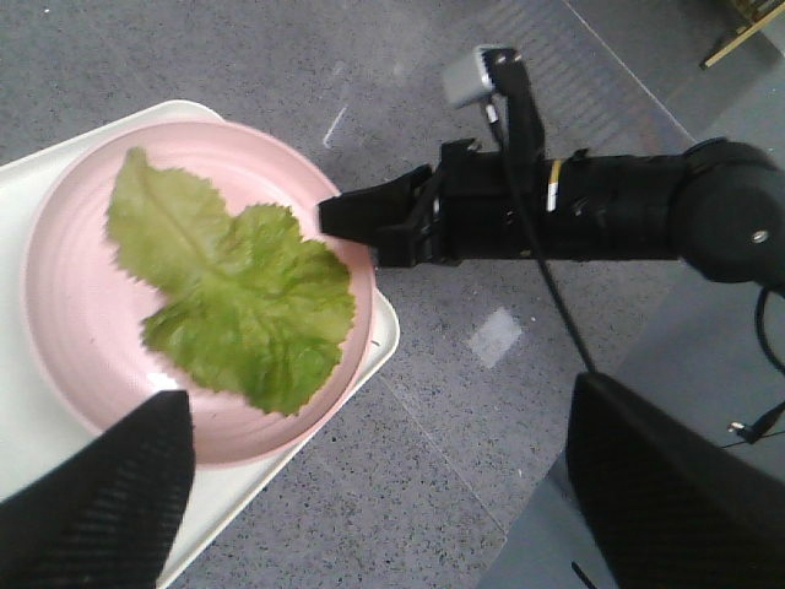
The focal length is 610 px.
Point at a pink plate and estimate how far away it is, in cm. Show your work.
Location: (86, 309)
Endpoints: (32, 234), (367, 341)
Size in the image = √((367 - 32)² + (341 - 234)²) = 352 px
Physical size ≈ 20.6 cm
Depth = focal length × physical size / size in the image = 610 × 20.6 / 352 = 35.7 cm
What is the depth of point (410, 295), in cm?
51.8
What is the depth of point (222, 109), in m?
0.516
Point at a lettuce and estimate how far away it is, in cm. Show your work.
Location: (254, 319)
Endpoints: (118, 246), (344, 337)
Size in the image = √((344 - 118)² + (337 - 246)²) = 244 px
Physical size ≈ 14.4 cm
Depth = focal length × physical size / size in the image = 610 × 14.4 / 244 = 36.0 cm
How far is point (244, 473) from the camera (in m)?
0.384
